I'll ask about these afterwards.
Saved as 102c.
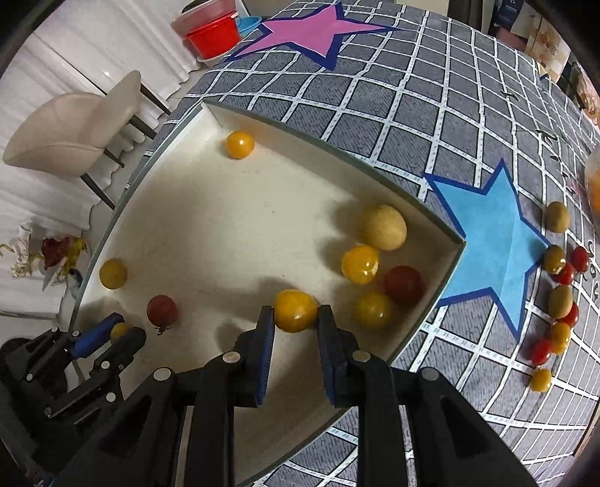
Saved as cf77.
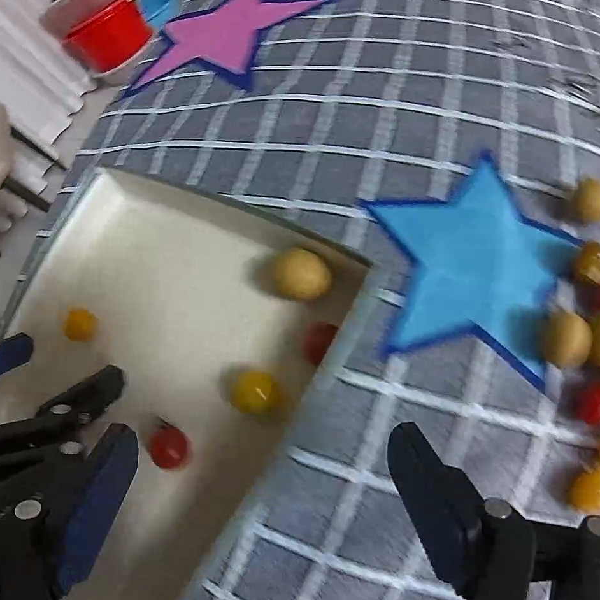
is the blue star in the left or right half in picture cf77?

right

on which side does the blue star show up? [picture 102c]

right

